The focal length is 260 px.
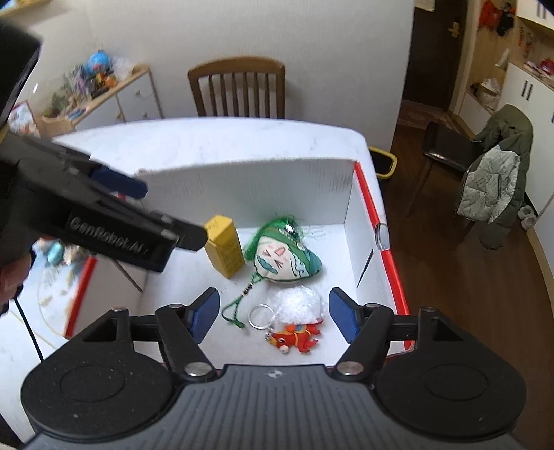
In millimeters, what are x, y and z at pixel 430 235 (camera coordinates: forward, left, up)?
(1254, -868, -25)

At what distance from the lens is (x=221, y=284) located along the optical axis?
305 mm

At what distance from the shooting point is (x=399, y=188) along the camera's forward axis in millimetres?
1511

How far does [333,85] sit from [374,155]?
42.5cm

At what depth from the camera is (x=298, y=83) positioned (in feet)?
3.56

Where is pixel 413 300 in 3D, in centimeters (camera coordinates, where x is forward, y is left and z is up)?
(103.1, -63.1, -31.6)

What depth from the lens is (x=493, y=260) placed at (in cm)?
110.1

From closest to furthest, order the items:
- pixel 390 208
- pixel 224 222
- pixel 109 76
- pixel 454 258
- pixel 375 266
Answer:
pixel 375 266 → pixel 224 222 → pixel 109 76 → pixel 454 258 → pixel 390 208

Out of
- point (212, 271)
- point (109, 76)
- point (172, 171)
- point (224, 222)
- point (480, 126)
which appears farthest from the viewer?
point (480, 126)

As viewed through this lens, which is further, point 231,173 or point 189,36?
point 189,36

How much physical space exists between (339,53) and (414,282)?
111.5 cm

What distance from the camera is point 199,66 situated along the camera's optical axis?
3.111 ft

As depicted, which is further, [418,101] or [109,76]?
[418,101]

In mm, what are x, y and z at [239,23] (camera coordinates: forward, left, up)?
(879, 160, 931)

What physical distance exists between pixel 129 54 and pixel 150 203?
4.283 feet

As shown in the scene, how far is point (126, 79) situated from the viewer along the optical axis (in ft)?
3.23

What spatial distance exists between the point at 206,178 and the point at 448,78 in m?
3.04

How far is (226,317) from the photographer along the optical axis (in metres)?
0.28

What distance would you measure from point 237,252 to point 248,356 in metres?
0.12

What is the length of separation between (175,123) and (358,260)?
0.57 m

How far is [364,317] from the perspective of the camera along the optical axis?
0.09 meters

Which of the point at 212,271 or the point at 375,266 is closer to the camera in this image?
the point at 375,266

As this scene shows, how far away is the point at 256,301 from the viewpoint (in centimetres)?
28.8
